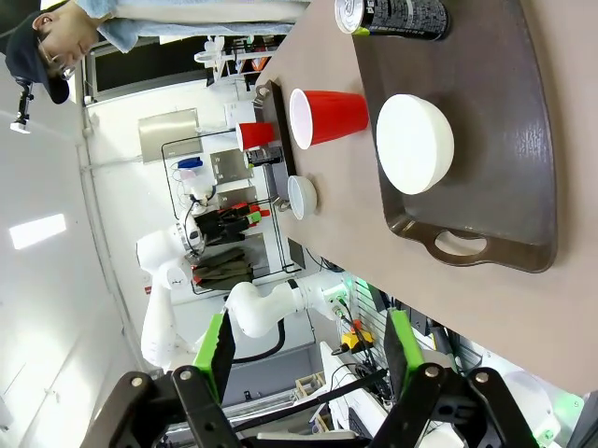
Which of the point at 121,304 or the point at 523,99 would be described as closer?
the point at 523,99

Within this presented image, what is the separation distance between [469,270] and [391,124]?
0.20m

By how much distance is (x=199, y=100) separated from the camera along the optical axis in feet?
13.20

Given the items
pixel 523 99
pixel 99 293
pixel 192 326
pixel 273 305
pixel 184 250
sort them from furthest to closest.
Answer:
1. pixel 192 326
2. pixel 99 293
3. pixel 273 305
4. pixel 184 250
5. pixel 523 99

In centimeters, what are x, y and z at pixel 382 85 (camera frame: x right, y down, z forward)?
(11.4, -21.0, 44.9)

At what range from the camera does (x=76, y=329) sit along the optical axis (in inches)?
107.91

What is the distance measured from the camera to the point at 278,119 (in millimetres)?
902

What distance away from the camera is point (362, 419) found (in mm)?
1142

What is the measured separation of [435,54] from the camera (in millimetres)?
332

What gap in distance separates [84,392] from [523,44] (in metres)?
3.67

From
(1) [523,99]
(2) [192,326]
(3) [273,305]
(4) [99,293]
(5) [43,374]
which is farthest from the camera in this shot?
(2) [192,326]

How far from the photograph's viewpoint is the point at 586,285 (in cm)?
22.1

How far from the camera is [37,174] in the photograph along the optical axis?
2.50 m

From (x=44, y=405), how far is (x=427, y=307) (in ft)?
9.59

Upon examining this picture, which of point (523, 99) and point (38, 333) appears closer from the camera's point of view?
point (523, 99)

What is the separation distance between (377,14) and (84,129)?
454.1 centimetres

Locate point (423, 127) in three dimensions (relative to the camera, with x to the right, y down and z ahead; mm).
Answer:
(121, -104, 315)

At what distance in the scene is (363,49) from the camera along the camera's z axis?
0.44 meters

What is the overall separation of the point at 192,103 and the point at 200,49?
31.25 inches

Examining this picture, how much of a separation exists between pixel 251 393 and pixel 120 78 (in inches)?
191.22

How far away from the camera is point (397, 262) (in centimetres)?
54.7

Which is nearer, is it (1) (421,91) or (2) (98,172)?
(1) (421,91)

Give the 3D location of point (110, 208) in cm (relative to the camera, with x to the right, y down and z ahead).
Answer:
(-247.0, -29.2, 386.4)
